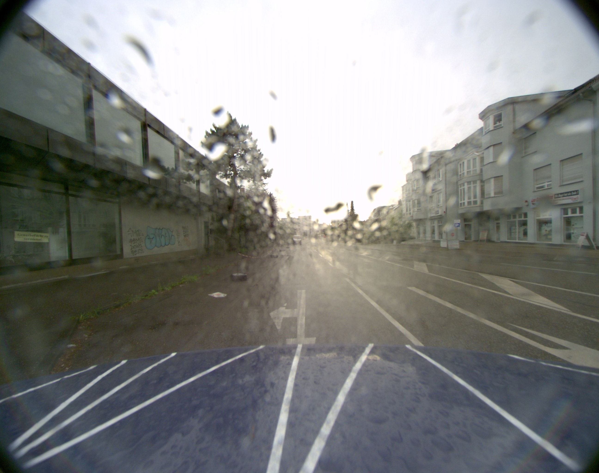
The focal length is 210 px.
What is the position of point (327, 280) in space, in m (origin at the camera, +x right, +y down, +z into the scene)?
(1.02, 1.58, 8.04)

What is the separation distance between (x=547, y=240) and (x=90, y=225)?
2910 cm

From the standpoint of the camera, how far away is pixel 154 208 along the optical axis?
11.9 m

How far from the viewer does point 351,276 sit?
872cm

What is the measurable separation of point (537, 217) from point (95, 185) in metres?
27.2

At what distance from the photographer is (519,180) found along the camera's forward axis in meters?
17.3

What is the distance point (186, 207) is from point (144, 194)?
3.54 metres

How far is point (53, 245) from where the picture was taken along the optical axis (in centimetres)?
713

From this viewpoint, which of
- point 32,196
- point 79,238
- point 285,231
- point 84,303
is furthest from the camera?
point 285,231

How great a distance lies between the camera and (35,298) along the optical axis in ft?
17.9

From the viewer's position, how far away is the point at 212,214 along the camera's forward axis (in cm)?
1911

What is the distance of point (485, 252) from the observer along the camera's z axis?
50.8 feet

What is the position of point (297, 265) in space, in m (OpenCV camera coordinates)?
(-0.18, 1.58, 12.35)

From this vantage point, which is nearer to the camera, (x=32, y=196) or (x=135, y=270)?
(x=32, y=196)

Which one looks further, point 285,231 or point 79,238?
point 285,231

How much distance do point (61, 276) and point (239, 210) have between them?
14588 mm

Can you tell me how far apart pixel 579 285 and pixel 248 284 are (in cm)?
987

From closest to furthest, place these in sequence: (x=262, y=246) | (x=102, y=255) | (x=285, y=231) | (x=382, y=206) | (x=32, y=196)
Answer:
(x=32, y=196) < (x=102, y=255) < (x=262, y=246) < (x=285, y=231) < (x=382, y=206)

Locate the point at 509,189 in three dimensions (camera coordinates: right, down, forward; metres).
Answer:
(17.35, -4.06, 17.47)

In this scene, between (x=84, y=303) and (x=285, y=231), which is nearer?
(x=84, y=303)

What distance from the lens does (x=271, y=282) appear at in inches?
316

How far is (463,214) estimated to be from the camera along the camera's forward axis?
22795 millimetres

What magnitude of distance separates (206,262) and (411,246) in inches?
909
